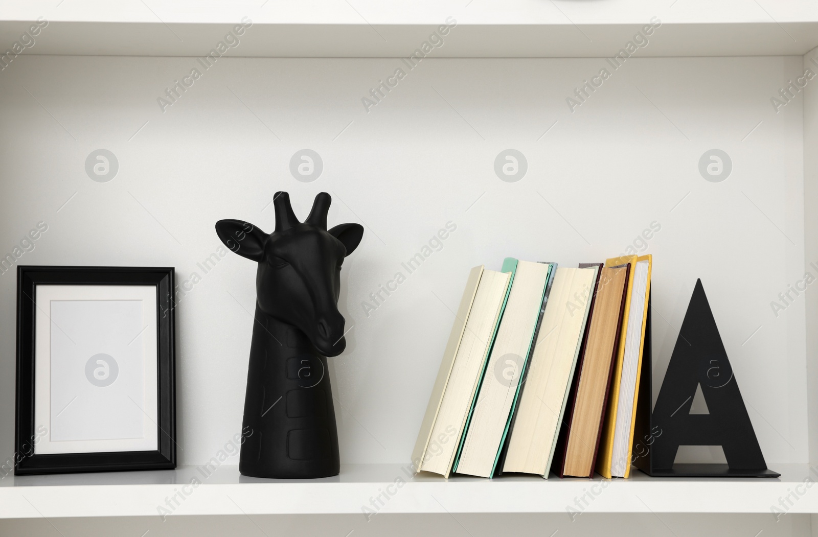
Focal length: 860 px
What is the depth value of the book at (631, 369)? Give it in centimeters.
81.0 centimeters.
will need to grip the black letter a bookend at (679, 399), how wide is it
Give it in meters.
0.102 meters.
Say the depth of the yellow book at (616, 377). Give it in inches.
32.1 inches.
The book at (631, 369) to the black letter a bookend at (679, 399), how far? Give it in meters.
0.065 meters.
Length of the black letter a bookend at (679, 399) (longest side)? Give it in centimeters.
18.9 centimeters.
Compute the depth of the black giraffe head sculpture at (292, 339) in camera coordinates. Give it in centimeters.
83.1 centimeters.
